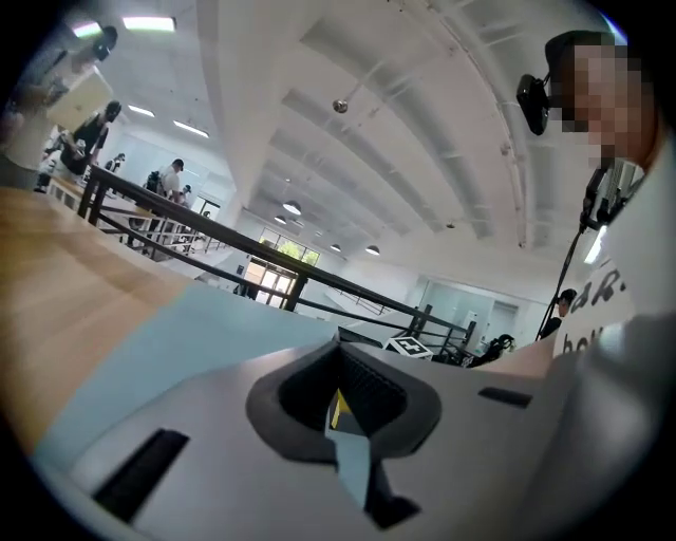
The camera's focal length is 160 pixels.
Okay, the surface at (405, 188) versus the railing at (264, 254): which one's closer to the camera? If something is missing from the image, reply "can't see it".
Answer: The railing at (264, 254)
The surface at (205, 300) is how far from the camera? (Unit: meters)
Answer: 0.51 m
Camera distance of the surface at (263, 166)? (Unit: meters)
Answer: 4.57 m
